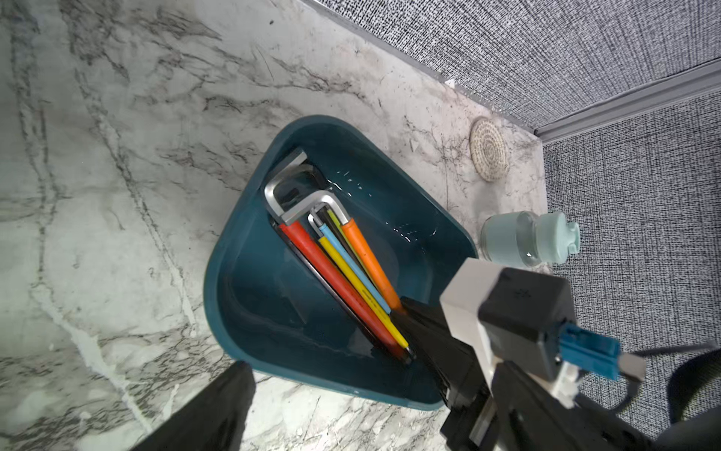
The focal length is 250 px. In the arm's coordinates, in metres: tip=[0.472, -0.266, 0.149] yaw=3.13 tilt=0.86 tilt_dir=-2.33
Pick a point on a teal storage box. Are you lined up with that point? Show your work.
Teal storage box: at (279, 323)
Spot straight below the gripper: (264, 315)
Error right in the image ≈ 0.012 m
Error up in the image ≈ -0.008 m
Image right, in the arm's axes = (cos(yaw), sin(yaw)) = (cos(3.13), sin(3.13)) = (-1.000, 0.012)
Image up, in the arm's axes = (-sin(yaw), cos(yaw)) = (-0.012, -1.000)
Move = error right * image right + error up * image up = 0.012 * (-1.000, 0.012) + (-0.008) * (-0.012, -1.000) = (-0.012, 0.008) m
Goal = tip + move = (0.472, -0.266) + (-0.012, 0.008) = (0.460, -0.258) m
Distance to move = sqrt((-0.012)^2 + 0.008^2) = 0.014 m
Lined up (within 0.02 m)? 0.014 < 0.02, so yes
